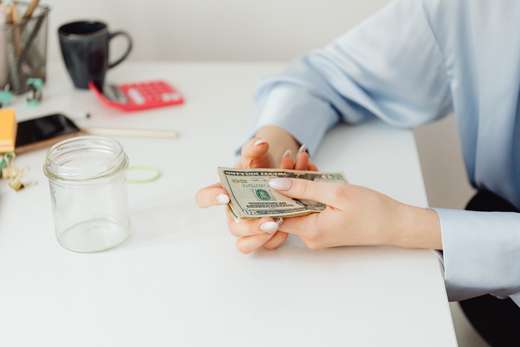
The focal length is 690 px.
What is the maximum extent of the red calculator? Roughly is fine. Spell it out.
Fourteen centimetres.
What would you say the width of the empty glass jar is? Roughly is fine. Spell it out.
Eight centimetres.
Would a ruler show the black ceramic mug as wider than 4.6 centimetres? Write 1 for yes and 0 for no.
1
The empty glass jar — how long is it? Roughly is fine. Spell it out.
Twelve centimetres.
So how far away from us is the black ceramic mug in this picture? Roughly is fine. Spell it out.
One hundred two centimetres.
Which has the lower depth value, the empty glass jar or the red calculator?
The empty glass jar.
